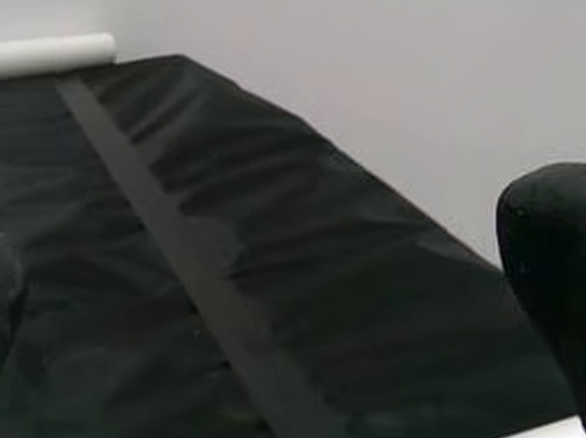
Is the point at (19, 52) more distant from the camera than 0.45 metres?
yes

The point at (269, 404): more than 0.1 metres from the lens or not?
yes

Let me know the depth of the point at (15, 148). [meters] Digits only.
0.482

What's the depth to the point at (279, 287) (meters)? Digits only.
0.321

What's farther from the viewpoint: the point at (126, 154) or the point at (136, 375)?
point at (126, 154)

